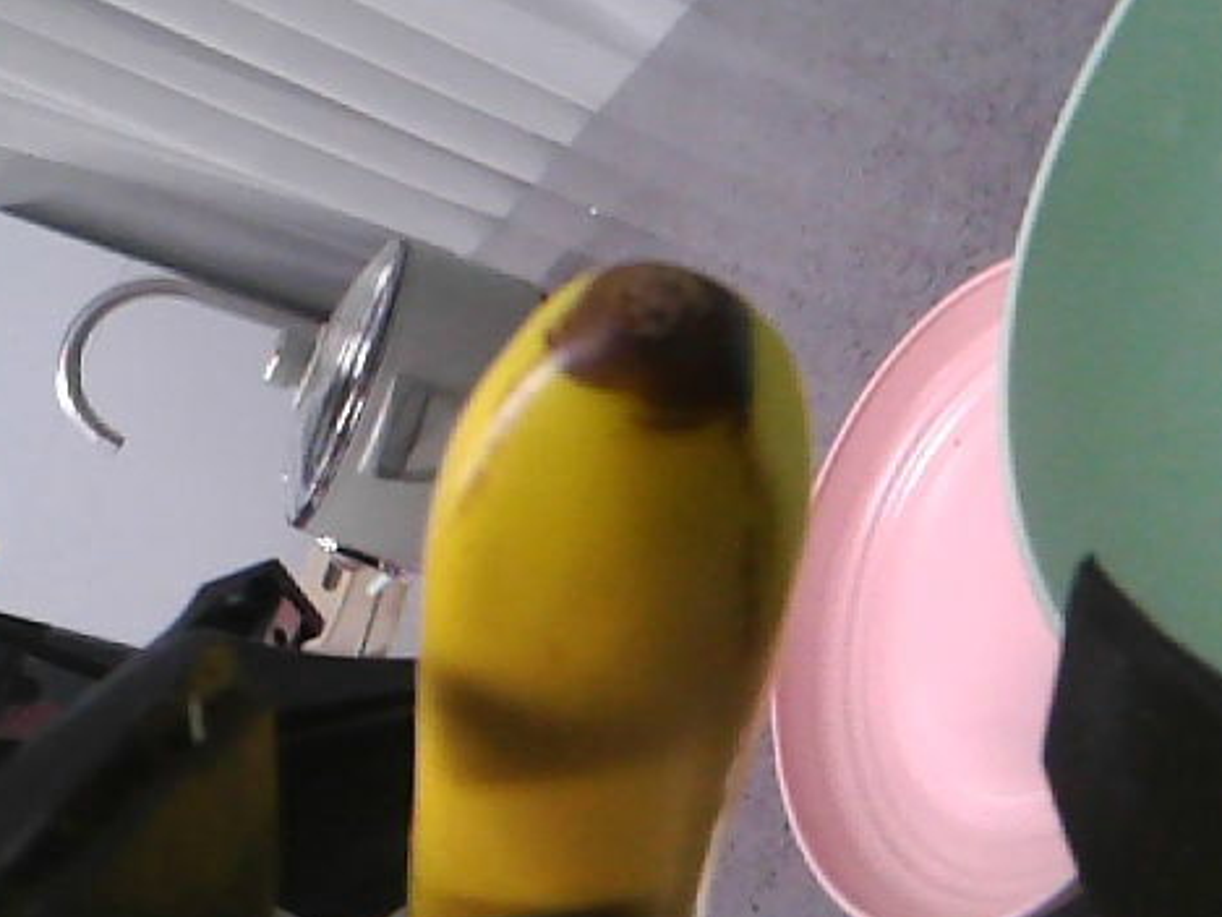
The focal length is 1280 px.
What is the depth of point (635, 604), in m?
0.107
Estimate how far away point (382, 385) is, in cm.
88.8
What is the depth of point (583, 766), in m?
0.122
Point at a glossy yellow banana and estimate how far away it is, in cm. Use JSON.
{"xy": [620, 508], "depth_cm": 10.2}
